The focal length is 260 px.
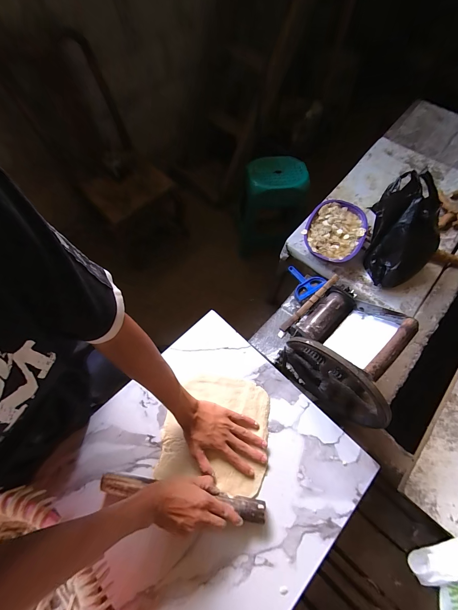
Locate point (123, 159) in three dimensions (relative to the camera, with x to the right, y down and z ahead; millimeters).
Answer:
(-584, -802, 1427)

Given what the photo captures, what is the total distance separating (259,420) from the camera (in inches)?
22.07

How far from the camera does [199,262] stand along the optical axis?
1937 mm

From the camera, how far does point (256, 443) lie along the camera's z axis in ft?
1.74

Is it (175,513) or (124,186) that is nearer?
(175,513)

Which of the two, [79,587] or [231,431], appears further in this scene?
[231,431]

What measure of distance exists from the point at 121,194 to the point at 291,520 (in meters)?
1.56

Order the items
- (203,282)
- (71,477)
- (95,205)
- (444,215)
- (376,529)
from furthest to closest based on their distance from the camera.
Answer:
(203,282)
(95,205)
(444,215)
(376,529)
(71,477)

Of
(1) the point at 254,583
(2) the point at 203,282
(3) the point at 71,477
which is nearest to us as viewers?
(1) the point at 254,583

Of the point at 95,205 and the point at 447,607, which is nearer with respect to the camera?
the point at 447,607

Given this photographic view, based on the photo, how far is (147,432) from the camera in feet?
1.79

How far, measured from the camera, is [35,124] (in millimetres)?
1177

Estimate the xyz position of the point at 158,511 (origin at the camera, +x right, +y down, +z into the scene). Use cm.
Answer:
(-11.4, 33.3, 41.6)

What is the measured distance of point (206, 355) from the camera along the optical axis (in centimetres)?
62.6

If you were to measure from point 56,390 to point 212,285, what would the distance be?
1496mm

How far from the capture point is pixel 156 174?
4.899ft

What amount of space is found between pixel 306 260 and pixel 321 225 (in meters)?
0.15

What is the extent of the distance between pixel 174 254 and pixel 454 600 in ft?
6.01

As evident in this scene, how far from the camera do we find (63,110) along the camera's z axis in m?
1.20

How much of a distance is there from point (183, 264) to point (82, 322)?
1670 millimetres

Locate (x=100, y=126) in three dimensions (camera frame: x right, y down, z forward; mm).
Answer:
(-650, -903, 1308)

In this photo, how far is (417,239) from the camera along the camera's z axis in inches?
34.28

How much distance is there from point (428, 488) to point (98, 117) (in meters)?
1.94
